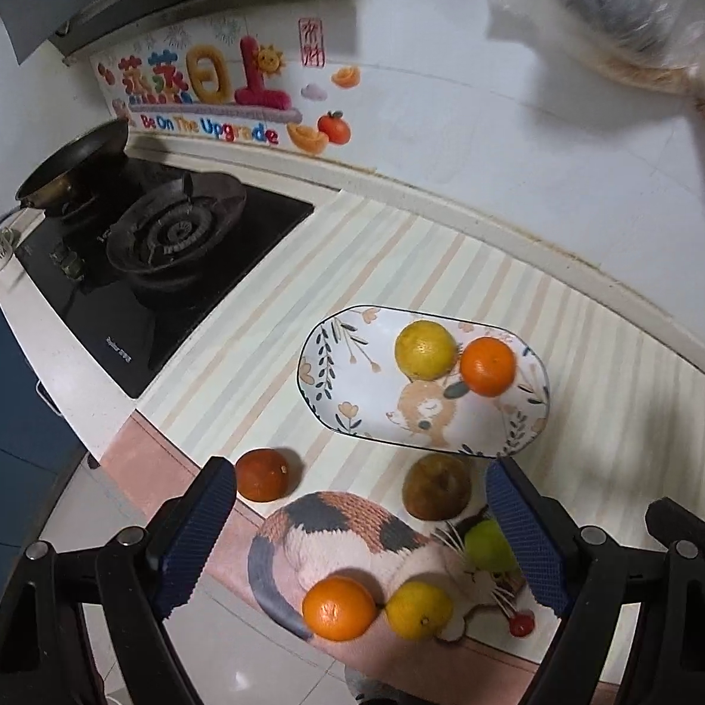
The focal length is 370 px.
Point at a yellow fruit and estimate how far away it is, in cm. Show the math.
Location: (424, 351)
Endpoints: (394, 350), (457, 350)
Size in pixels = 457 - 394 = 63 px
Real size ≈ 6.5 cm
Depth = focal length · real size / size in pixels = 370 · 6.5 / 63 = 38.2 cm
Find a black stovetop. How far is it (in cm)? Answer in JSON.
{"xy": [129, 327], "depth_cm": 45.4}
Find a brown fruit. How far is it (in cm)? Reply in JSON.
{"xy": [438, 488], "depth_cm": 30.0}
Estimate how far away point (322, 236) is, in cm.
52.6
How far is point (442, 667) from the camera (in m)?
0.259
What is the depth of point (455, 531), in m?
0.330
